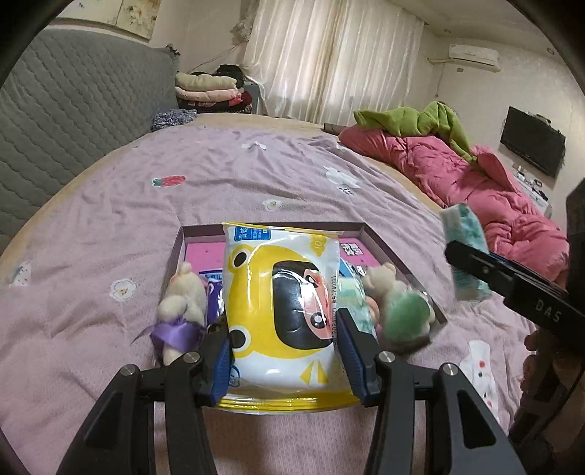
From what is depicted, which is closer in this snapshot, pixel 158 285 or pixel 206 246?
pixel 158 285

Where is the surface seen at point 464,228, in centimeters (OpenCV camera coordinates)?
(13.2, -2.1, 13.3)

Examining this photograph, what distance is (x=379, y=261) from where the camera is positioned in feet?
1.093

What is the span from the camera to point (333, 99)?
221.1 centimetres

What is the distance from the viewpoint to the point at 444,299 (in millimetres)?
297

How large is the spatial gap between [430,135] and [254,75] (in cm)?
212.0

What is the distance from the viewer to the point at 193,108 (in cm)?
132.3

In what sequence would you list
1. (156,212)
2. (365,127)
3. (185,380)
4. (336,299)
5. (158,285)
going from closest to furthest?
(185,380) < (336,299) < (158,285) < (156,212) < (365,127)

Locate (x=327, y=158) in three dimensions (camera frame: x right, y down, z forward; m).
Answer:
(0.119, -0.315, 0.671)

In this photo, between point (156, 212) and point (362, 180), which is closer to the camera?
point (156, 212)

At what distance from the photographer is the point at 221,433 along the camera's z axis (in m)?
0.132

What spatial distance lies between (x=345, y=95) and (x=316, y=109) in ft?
1.402

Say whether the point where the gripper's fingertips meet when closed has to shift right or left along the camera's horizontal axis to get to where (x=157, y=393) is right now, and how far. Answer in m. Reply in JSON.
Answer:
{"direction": "left", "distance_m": 0.048}

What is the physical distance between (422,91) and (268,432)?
3758 mm

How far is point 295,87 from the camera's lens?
207.9cm

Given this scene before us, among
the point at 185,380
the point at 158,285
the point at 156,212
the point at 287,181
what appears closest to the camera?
the point at 185,380

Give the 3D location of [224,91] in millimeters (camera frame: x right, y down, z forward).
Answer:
(-498, -1240, 1312)

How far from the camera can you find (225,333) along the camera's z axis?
91 millimetres

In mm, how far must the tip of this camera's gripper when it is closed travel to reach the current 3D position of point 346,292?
73

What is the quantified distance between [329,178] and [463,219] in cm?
44.6

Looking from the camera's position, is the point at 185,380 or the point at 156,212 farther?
the point at 156,212

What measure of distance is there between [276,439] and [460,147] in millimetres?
1221

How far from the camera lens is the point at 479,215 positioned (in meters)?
0.551

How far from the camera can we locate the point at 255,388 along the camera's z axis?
0.084 metres

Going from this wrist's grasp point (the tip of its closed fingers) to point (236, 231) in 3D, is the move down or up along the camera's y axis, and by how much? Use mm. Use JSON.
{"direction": "up", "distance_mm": 48}

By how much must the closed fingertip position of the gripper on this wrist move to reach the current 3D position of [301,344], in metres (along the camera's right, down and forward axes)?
(0.005, 0.006, -0.033)

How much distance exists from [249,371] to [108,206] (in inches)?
16.62
